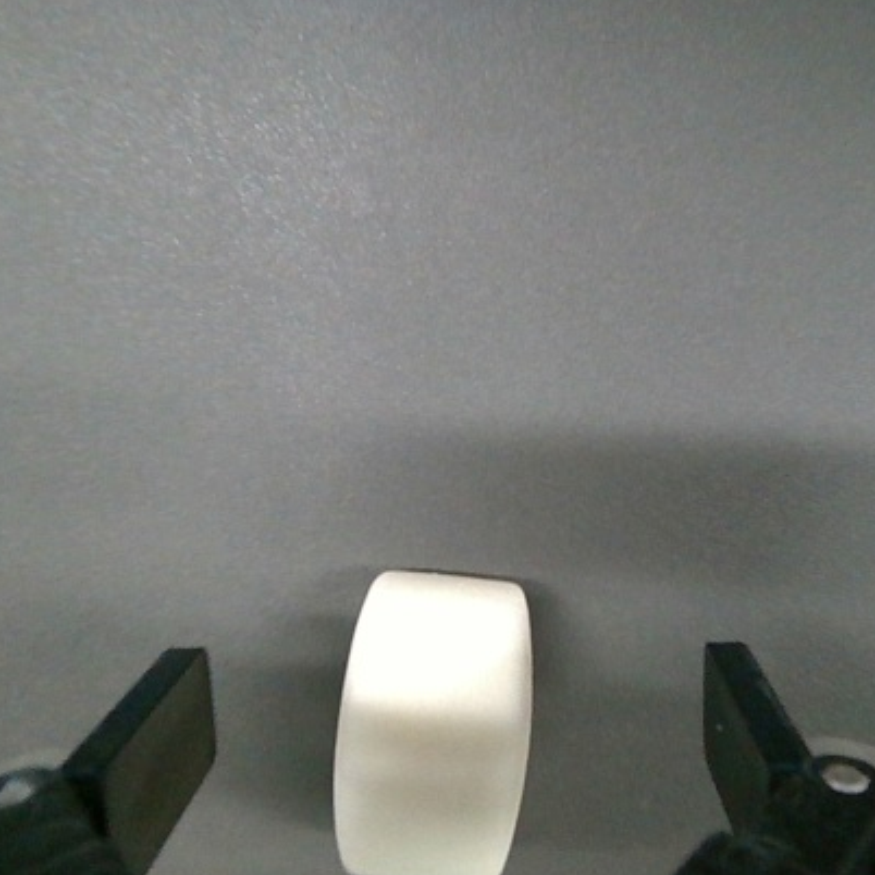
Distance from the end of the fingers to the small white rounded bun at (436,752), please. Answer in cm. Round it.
1 centimeter away.
